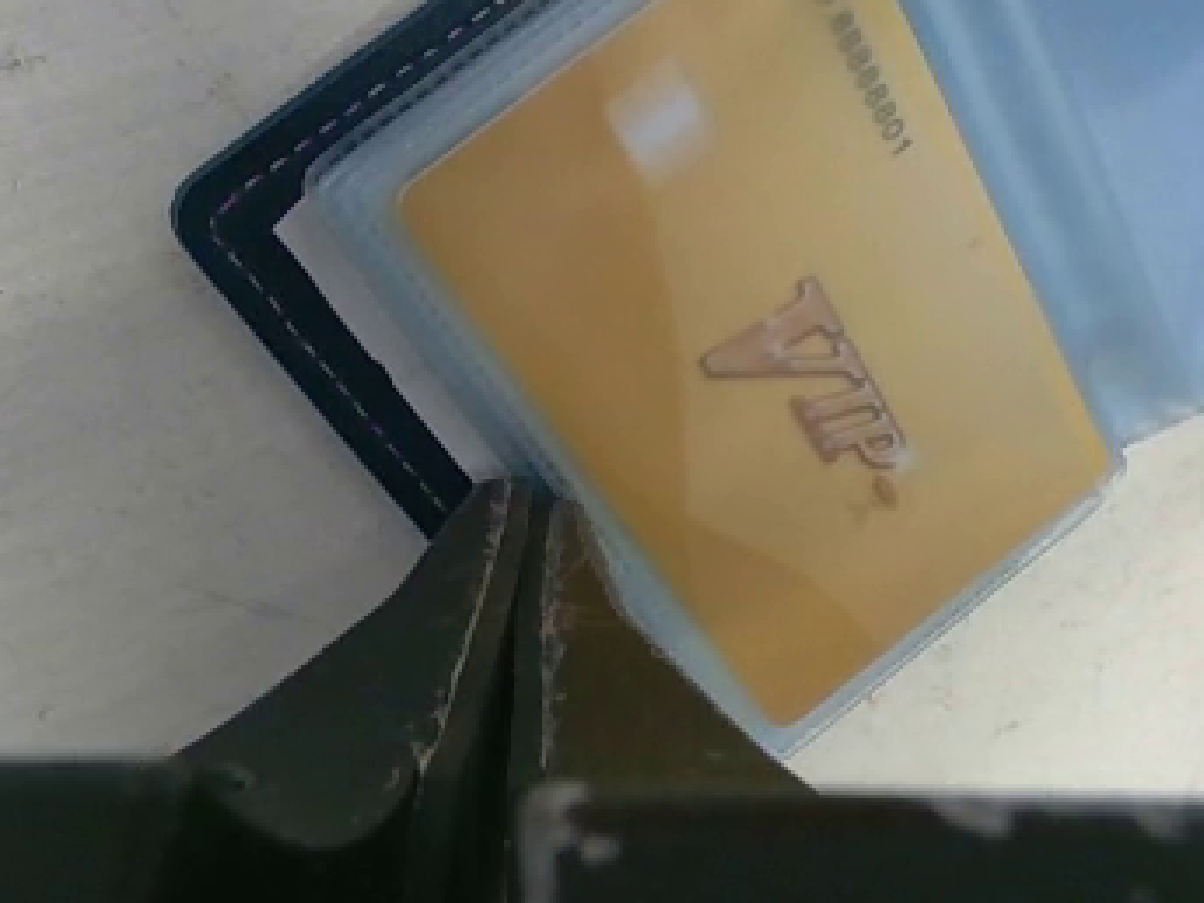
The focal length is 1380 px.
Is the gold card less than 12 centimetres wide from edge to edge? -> Yes
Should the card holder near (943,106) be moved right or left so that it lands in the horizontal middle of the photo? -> Left
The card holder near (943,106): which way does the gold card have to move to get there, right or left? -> Right
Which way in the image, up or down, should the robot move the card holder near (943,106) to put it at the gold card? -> Down
